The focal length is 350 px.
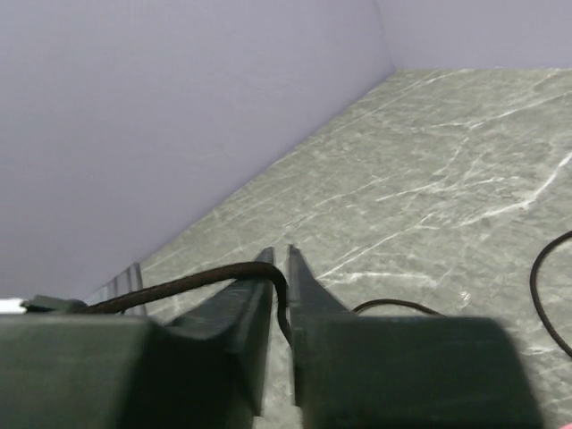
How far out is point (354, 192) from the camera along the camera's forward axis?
525 millimetres

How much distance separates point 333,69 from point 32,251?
0.676 m

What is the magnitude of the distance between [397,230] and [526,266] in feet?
0.469

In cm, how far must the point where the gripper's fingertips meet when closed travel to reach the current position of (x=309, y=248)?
33.2

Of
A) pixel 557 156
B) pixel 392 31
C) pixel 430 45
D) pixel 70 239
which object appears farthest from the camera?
pixel 392 31

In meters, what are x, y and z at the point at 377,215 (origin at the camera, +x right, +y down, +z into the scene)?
(0.111, 0.004, 0.461)

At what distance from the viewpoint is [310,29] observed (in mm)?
699

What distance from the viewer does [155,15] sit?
0.578 m

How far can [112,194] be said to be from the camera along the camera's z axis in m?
0.638

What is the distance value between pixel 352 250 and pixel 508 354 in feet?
1.346

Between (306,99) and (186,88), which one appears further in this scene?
(306,99)

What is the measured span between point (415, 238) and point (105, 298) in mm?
560

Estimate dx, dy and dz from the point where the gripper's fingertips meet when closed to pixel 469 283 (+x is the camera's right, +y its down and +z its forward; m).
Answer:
(0.172, 0.048, 0.179)

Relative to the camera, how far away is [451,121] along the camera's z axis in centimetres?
54.4

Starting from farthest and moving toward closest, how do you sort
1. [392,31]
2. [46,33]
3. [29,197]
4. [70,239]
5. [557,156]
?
[392,31], [70,239], [29,197], [46,33], [557,156]

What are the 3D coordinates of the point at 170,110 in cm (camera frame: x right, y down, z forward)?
(-22.2, -18.5, 63.3)

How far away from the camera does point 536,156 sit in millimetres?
405

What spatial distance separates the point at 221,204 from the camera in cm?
71.6

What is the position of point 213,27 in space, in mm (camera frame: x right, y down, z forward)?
(-142, -330, 621)

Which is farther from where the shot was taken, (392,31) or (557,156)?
(392,31)

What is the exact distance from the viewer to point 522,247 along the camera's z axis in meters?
0.330

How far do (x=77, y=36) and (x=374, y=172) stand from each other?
50.8cm

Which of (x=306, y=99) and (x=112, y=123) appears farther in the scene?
(x=306, y=99)

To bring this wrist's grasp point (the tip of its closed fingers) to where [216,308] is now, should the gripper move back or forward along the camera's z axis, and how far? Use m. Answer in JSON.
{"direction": "back", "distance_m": 0.065}

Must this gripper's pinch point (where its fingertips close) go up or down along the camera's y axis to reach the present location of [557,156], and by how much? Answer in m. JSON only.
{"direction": "up", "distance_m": 0.081}

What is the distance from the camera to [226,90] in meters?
0.666

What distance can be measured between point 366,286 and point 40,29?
596mm
